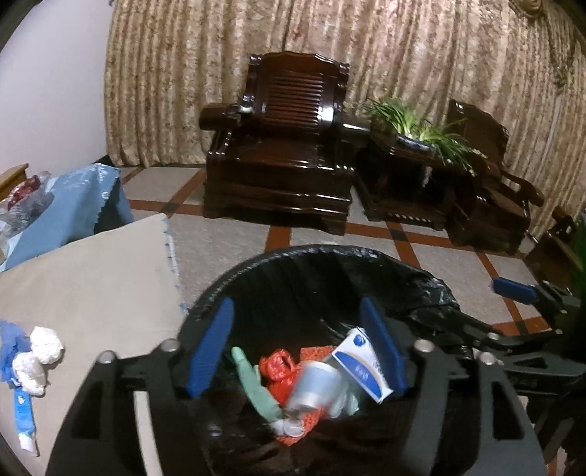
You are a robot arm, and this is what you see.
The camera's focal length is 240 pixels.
Could you figure out which of point <324, 193> and the spot located at <277, 368> is farther away?
Point <324, 193>
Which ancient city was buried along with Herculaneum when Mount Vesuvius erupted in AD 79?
Pompeii was buried along with Herculaneum in that eruption.
Give the 3D distance separating the black liner located at <316, 258> and the spot located at <254, 382>.
Approx. 7.7 in
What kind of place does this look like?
A room with wooden armchairs and curtains
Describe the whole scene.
A robot gripper with blue-tipped fingers is over a round black container with green, red and white items inside. To the left is a pale tabletop with crumpled white and blue items on it. Behind are dark wooden armchairs, a green plant and patterned curtains on a tiled floor.
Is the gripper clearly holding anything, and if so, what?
Nothing that can be clearly seen
